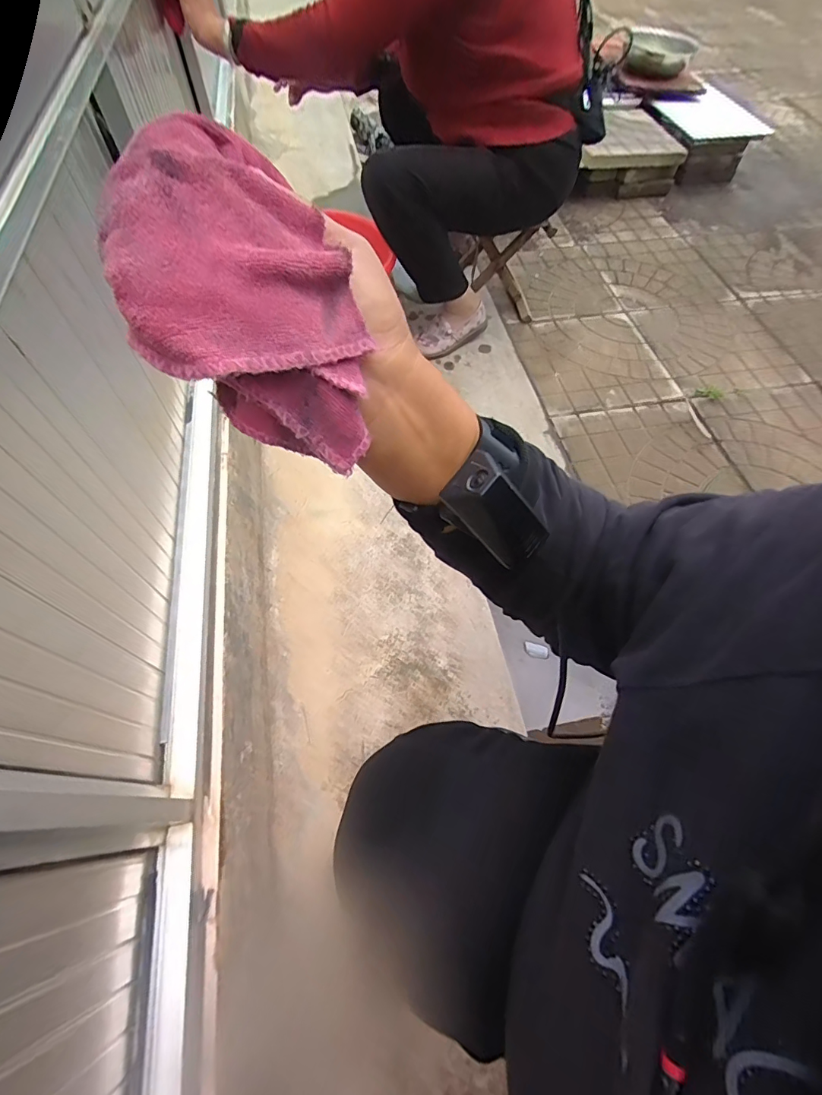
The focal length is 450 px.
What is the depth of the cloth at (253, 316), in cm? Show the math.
Opposite edges: (104, 190), (364, 386)
Physical span: about 14.5 cm
Span in pixels = sqrt((364 - 104)^2 + (386 - 190)^2) = 326 px
Depth = focal length * physical span / span in pixels = 450 * 14.5 / 326 = 20.0 cm
